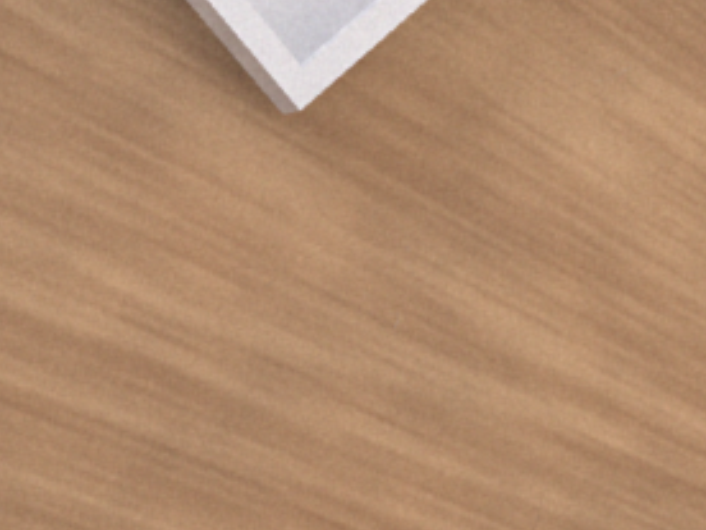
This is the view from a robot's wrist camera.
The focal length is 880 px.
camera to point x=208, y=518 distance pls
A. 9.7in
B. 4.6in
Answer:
A.
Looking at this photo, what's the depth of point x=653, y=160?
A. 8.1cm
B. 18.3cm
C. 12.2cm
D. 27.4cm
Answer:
D.
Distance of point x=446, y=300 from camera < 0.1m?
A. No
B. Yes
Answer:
A.
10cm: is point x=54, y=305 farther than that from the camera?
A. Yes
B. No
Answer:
A.
